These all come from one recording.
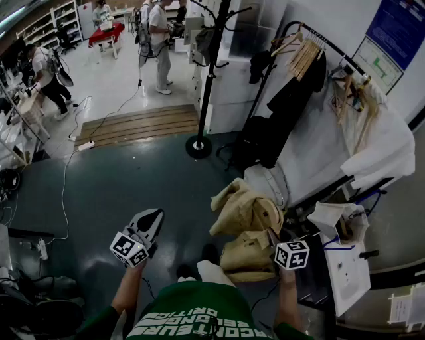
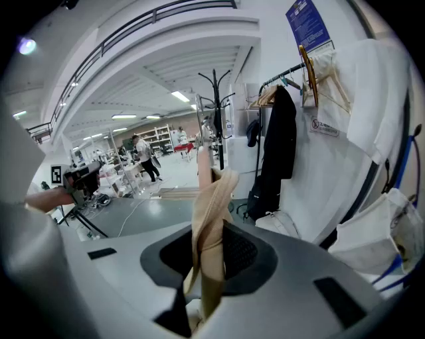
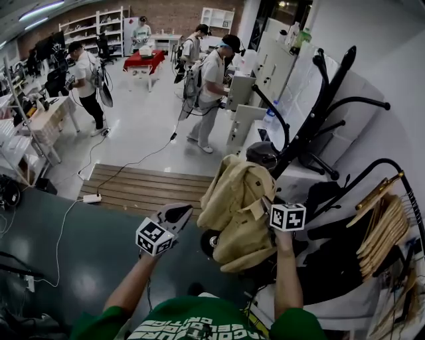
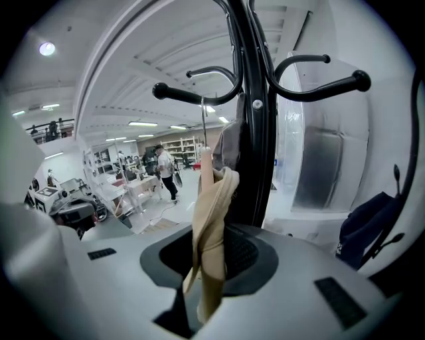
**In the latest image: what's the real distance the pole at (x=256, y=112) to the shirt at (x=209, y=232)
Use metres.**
Roughly 0.14 m in a straight line.

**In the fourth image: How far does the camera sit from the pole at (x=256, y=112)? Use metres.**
About 0.11 m from the camera.

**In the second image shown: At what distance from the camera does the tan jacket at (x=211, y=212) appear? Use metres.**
Roughly 0.08 m.

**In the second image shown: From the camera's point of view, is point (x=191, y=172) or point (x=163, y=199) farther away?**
Point (x=191, y=172), I'd say.

